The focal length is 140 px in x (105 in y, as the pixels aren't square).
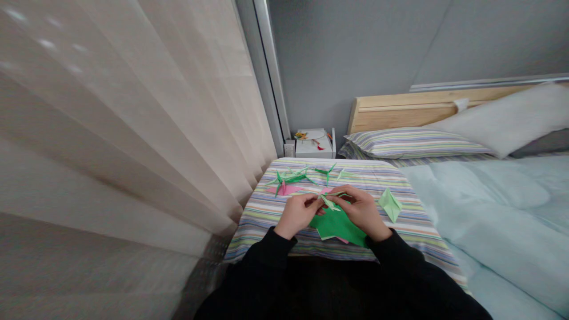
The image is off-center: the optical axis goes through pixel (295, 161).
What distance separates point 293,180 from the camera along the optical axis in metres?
0.495

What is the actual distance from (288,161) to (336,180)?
0.732 feet

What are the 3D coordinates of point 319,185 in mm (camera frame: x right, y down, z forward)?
(79, 105, 468)

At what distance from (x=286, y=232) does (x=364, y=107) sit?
1202 mm

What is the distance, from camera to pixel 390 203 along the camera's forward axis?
0.388 m

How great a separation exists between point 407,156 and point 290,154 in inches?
28.75

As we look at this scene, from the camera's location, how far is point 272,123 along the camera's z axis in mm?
853

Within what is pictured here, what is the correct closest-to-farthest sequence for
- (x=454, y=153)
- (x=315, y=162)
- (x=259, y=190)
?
(x=259, y=190) < (x=315, y=162) < (x=454, y=153)

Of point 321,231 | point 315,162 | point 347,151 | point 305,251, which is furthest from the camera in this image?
point 347,151

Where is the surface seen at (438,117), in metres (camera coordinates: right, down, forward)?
(1.089, -0.444, 1.070)

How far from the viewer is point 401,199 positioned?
1.343 ft

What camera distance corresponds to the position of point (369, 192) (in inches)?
17.47

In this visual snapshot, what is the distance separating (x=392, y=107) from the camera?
105.7cm

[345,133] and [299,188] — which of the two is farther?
[345,133]

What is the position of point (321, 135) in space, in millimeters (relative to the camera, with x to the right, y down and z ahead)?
(202, -272, 1102)

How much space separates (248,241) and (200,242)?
0.125 m

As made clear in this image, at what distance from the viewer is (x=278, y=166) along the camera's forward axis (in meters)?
0.586

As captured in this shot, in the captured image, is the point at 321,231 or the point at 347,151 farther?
the point at 347,151

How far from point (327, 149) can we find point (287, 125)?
374mm

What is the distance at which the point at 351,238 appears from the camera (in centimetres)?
32.7

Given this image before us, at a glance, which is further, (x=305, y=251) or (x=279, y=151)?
(x=279, y=151)

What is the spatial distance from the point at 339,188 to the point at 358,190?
38 mm

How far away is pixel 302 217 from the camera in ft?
0.914
